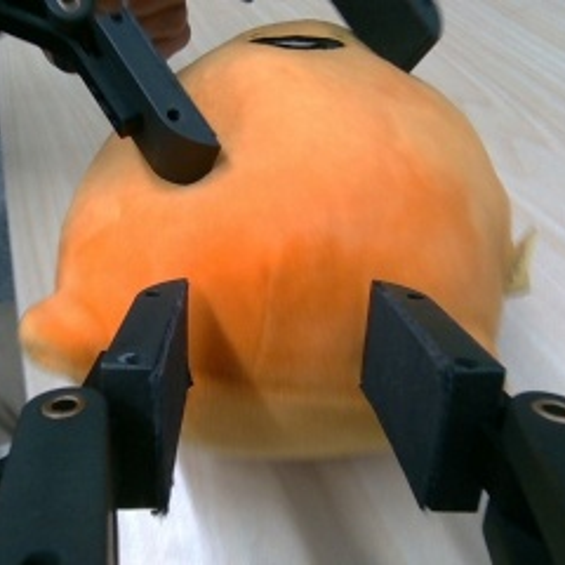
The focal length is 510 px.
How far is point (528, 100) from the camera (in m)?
0.258
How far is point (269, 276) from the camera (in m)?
0.116
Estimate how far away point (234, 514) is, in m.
0.165
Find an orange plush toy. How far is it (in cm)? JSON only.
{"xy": [347, 196], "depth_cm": 11.6}
